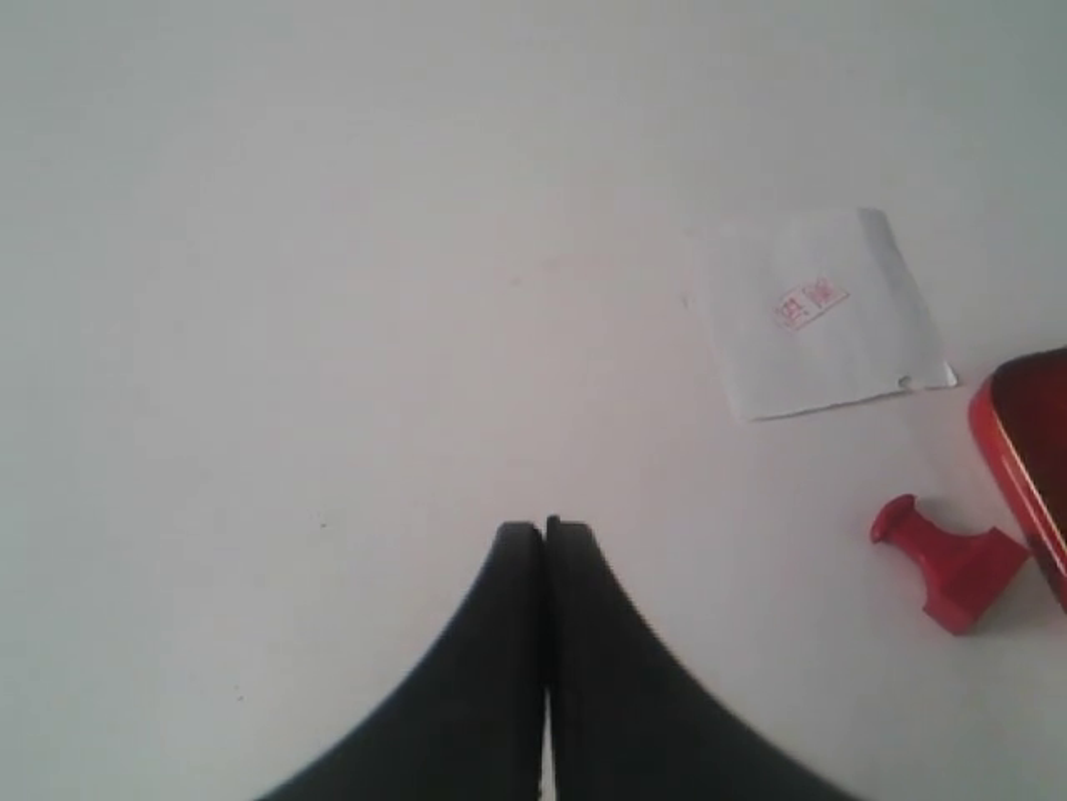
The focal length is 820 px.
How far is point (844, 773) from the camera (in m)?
0.32
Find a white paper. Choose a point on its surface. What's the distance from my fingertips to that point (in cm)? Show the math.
Where the fingertips would meet: pixel (542, 582), depth ≈ 12.0 cm
White paper: pixel (817, 309), depth ≈ 42.7 cm
Ahead = object depth - fingertip depth = 42.7 - 12.0 = 30.7 cm
Right of the fingertips ≈ 14.7 cm
Down from the fingertips ≈ -6.0 cm
Total distance = √(ahead² + right² + down²) = √(30.7² + 14.7² + (-6.0)²) = 34.6 cm
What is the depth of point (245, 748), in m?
0.32
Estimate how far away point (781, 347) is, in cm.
41.5
